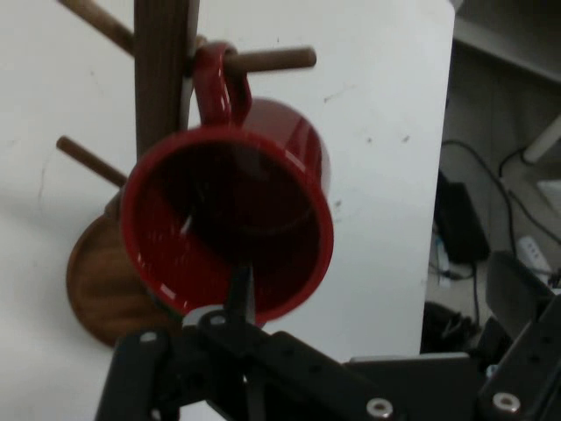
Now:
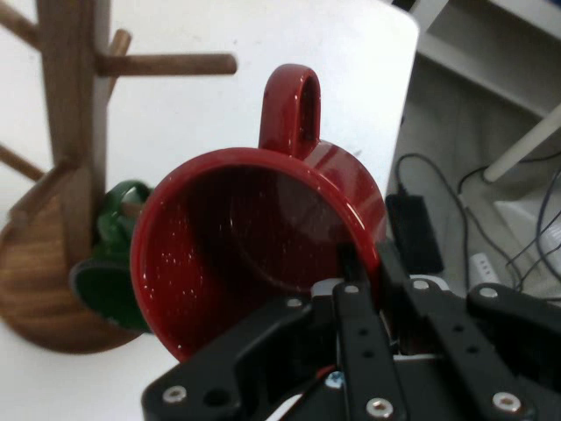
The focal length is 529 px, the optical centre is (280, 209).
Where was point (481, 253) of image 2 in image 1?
[528, 235]
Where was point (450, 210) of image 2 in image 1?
[492, 195]
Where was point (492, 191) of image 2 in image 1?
[533, 172]
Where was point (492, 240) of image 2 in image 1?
[538, 222]
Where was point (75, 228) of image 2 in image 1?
hidden
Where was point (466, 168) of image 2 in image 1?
[506, 151]
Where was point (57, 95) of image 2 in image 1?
[147, 97]
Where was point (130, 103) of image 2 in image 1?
hidden
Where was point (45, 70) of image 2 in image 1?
[137, 74]
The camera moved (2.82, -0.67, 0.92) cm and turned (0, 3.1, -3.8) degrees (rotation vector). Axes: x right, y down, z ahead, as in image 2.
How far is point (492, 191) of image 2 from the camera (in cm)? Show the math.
Match in image 1: (533, 172)
Lens distortion: small
With the camera's turn undone = (533, 172) rotated by (0, -3.1, 3.8) degrees = (501, 188)
Parallax in x = 501 - 492 = 9 px, too small to triangulate
Estimated depth ≈ 148.0 cm
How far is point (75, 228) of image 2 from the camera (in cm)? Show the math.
Match in image 1: hidden, so can't triangulate
Estimated depth ≈ 34.2 cm
